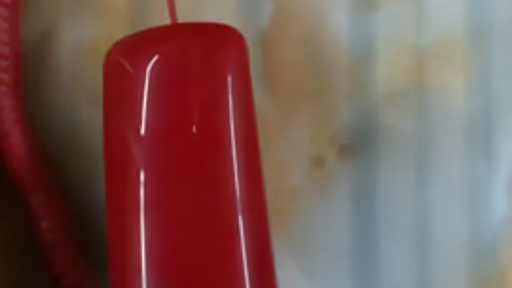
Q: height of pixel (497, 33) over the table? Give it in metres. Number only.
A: 0.000
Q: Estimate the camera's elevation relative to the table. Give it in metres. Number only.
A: 0.304
